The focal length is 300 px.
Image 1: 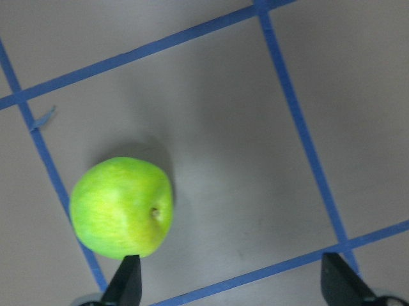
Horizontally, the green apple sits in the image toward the left.
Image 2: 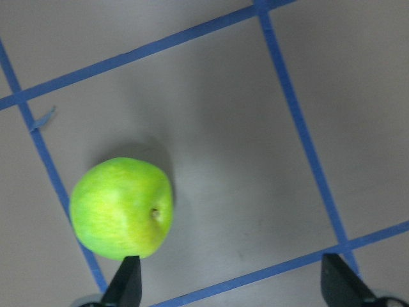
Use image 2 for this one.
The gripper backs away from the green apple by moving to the right.
